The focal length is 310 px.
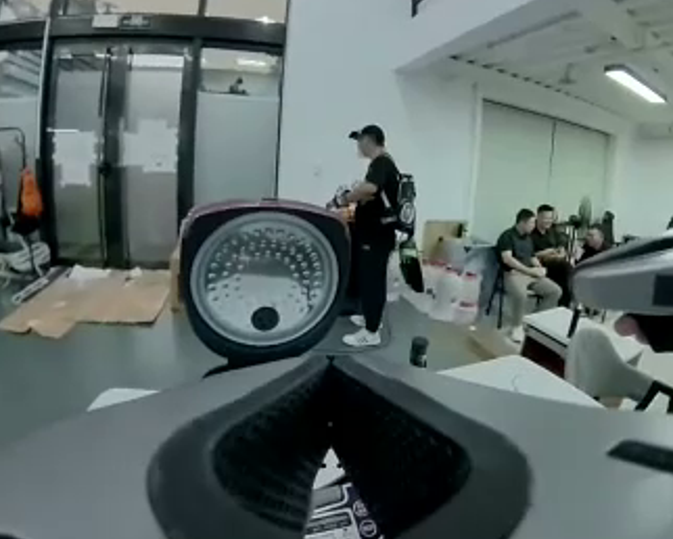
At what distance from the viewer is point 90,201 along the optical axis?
8.733 ft

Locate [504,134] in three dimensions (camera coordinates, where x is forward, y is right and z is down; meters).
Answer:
(3.617, 2.250, -1.695)

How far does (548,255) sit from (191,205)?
12.653ft

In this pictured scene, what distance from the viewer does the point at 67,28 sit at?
6.318ft

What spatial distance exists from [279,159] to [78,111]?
7.072ft

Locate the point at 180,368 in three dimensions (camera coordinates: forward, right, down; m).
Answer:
(1.862, -0.952, 0.646)

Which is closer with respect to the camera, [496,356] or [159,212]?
[496,356]

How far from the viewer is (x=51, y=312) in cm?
205.0

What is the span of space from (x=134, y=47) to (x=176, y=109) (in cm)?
81.2

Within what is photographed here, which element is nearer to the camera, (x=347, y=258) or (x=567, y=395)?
(x=347, y=258)

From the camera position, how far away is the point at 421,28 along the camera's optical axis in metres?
2.31

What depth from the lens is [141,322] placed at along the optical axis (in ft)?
7.33

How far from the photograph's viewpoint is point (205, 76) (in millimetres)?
2623

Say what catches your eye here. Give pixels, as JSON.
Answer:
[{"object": "pale label", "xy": [331, 514]}]

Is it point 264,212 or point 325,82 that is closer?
point 264,212

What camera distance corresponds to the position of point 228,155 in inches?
116.91

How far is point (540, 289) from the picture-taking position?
287.7 cm

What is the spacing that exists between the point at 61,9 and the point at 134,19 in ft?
2.99
